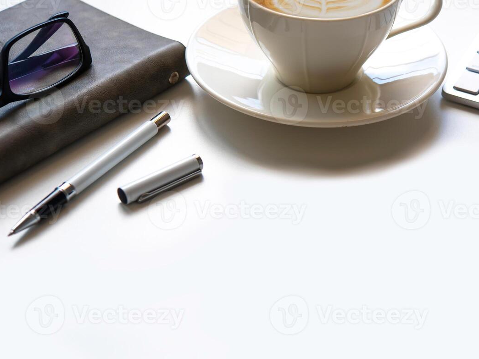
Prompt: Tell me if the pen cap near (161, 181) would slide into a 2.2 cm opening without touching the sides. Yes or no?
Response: Yes

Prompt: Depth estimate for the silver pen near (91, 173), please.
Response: 48 cm

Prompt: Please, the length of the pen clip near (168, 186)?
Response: 4 cm

